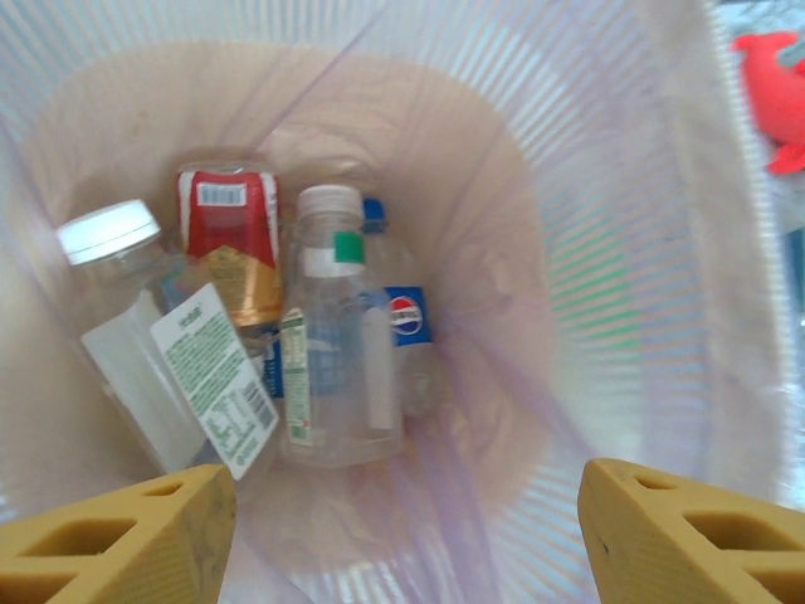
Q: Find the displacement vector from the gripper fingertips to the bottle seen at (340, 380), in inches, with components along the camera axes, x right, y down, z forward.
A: (-1.3, 0.4, 7.4)
